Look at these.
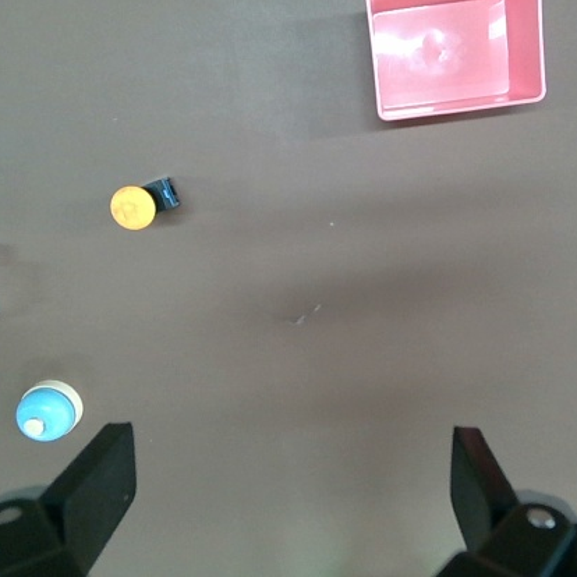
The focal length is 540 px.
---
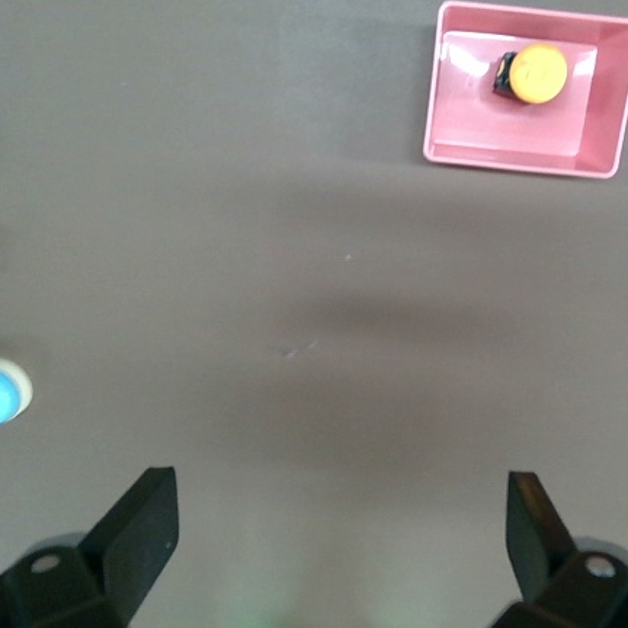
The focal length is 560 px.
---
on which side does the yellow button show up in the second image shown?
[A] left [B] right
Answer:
[B]
